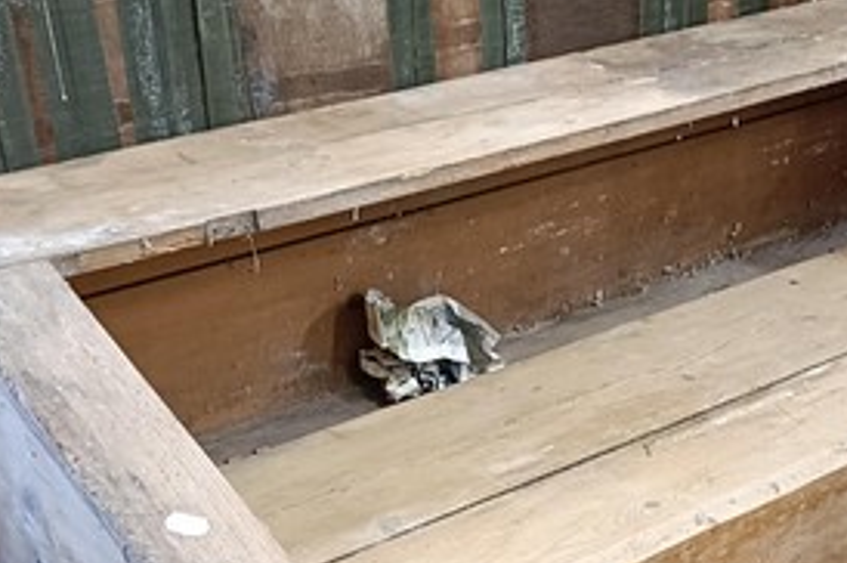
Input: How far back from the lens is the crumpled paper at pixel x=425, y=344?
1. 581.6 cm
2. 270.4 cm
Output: 2
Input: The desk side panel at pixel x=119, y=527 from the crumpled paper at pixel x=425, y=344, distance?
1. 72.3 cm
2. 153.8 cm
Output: 1
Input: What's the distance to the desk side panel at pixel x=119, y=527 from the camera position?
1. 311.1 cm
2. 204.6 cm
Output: 2
